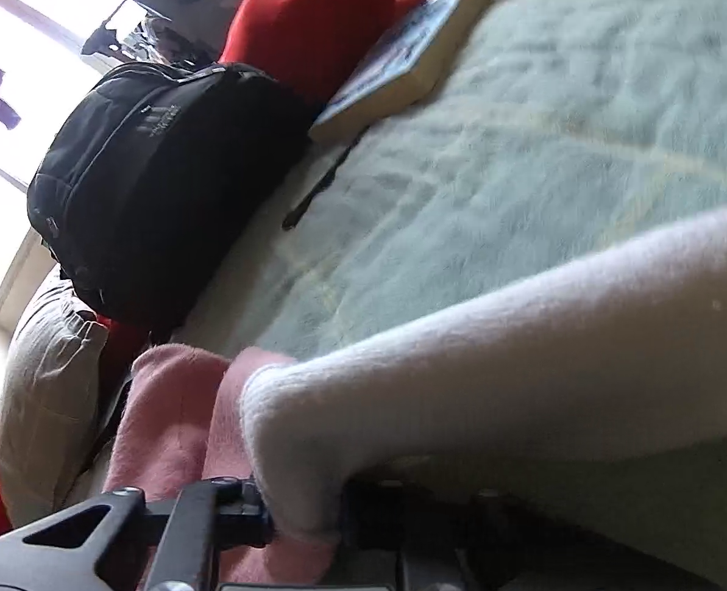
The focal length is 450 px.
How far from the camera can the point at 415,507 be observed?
0.080m

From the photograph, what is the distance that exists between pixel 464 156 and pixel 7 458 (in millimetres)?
772

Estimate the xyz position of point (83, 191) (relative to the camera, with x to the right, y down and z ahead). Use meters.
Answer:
(-0.310, -0.128, 0.436)

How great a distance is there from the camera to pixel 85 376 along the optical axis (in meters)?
0.527

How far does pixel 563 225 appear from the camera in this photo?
16.2 centimetres

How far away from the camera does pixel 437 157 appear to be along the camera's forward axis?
0.904ft

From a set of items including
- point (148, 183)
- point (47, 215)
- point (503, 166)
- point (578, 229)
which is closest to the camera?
point (578, 229)

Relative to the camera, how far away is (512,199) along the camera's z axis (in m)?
0.195

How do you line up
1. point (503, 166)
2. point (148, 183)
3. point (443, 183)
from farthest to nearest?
point (148, 183) > point (443, 183) > point (503, 166)

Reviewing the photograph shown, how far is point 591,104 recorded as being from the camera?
7.65 inches

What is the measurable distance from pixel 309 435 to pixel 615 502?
0.247 feet

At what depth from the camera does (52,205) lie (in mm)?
470

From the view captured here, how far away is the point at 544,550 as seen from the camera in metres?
0.063

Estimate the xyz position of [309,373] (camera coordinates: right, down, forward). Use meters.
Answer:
(-0.010, 0.014, 0.083)

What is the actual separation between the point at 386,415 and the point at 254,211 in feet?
1.549

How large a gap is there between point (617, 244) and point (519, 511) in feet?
0.333

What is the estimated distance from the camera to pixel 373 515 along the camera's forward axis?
0.082m

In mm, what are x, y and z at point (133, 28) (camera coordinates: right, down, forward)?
(-825, -1068, 1368)

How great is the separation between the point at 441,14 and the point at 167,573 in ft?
1.734

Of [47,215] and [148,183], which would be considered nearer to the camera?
[148,183]

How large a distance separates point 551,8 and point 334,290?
306 mm

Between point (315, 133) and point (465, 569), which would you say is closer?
point (465, 569)

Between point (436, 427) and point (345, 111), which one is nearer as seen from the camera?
point (436, 427)
